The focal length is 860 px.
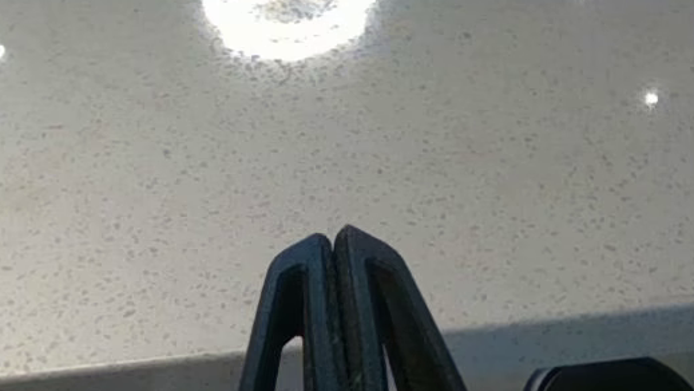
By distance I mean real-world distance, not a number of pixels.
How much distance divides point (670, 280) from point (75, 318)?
286 mm

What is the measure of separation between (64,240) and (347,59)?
0.703ft

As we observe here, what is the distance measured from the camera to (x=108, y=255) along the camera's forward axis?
438 millimetres

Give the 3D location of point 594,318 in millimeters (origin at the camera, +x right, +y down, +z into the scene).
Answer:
(113, 58, 402)

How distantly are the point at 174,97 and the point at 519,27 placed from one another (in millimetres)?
224

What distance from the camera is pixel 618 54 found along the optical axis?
21.55 inches

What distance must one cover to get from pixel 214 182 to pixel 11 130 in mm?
144

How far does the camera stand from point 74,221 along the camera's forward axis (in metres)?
0.458

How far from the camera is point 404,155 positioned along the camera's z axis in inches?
19.16

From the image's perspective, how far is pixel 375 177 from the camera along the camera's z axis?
474 mm

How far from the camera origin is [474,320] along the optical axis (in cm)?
39.9

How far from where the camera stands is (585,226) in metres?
0.442

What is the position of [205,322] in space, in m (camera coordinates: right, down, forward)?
(-0.068, 0.061, 0.402)

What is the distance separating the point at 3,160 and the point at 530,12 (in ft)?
1.138

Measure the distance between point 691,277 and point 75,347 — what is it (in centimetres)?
29.4

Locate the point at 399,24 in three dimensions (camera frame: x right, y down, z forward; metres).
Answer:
(0.032, -0.109, 0.584)

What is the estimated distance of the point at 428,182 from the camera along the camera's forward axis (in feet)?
1.540

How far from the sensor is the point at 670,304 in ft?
1.331

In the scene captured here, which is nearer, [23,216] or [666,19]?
[23,216]
